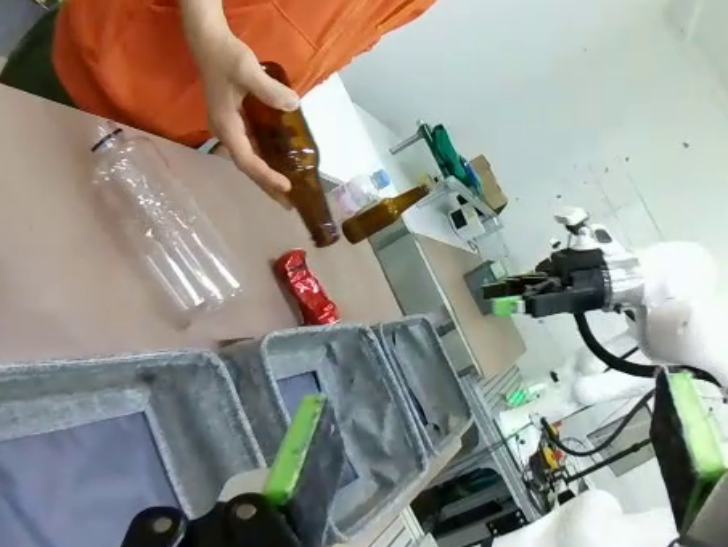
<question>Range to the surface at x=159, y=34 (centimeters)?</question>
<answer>63.5 cm, roughly.</answer>
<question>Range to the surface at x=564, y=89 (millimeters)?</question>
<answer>That's 3337 mm.</answer>
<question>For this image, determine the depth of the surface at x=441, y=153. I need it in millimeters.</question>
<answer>Maybe 2061 mm.</answer>
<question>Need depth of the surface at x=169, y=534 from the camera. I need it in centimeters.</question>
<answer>I'd say 9.1 cm.</answer>
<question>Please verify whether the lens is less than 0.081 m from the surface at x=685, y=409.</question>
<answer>No.</answer>
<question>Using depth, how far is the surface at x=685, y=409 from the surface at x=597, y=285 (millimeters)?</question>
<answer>655 mm</answer>
